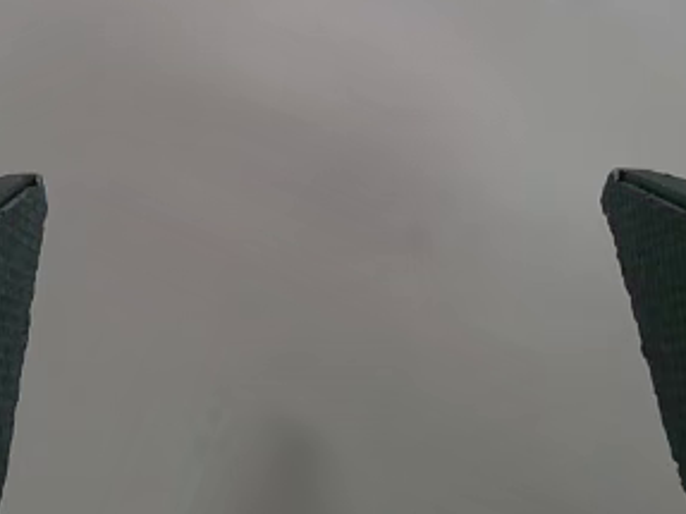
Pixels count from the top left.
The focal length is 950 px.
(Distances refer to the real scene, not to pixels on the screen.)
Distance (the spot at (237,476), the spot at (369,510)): 1.8 cm
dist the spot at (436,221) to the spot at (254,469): 4.7 cm
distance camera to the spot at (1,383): 8.6 cm
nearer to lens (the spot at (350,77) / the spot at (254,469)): The spot at (254,469)
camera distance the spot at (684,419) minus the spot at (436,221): -5.5 cm
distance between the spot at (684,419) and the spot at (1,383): 6.4 cm
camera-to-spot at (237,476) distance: 12.7 cm
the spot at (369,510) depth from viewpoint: 12.9 cm
